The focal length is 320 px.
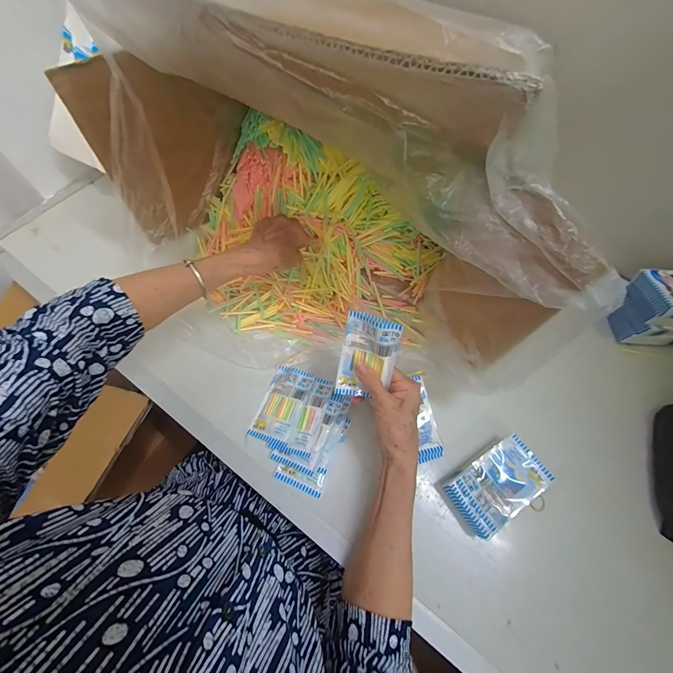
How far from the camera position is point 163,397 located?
0.47 m

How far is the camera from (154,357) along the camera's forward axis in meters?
0.47

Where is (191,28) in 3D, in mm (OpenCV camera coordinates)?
(-97, -204, 214)

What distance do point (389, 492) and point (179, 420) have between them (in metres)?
0.31

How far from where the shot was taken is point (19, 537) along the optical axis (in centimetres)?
20.5

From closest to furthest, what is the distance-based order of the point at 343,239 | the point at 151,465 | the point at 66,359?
the point at 66,359
the point at 343,239
the point at 151,465

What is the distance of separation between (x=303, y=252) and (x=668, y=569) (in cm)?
80.9

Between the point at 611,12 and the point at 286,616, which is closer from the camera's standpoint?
the point at 286,616

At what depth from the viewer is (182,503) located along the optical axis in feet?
1.02

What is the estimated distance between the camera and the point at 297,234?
43.3 cm

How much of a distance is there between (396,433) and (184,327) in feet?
1.11

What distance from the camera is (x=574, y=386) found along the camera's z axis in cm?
52.9

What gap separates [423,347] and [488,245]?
0.22 meters

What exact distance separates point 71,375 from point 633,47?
92.3 centimetres

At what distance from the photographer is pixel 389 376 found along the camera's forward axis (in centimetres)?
37.7

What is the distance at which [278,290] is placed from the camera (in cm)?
50.3

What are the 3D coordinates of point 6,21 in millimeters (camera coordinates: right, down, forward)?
(-590, -562, 577)

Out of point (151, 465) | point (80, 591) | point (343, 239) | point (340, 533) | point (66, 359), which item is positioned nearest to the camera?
point (80, 591)

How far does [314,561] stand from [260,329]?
0.33 m

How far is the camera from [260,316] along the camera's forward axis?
0.50m

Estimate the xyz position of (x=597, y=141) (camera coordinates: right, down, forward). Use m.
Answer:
(0.487, -0.364, 0.603)

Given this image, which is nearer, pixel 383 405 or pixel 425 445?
pixel 383 405

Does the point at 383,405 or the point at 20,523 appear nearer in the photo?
the point at 20,523
